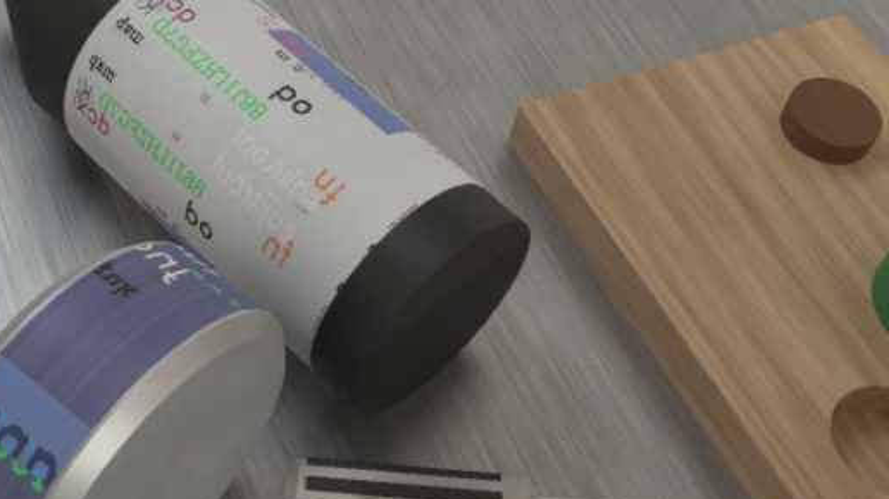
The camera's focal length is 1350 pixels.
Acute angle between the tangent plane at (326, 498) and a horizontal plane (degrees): 53
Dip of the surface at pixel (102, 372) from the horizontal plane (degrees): 9
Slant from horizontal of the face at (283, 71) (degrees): 6
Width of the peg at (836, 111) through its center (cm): 2.9
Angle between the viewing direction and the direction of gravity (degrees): 39
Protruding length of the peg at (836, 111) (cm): 0.8
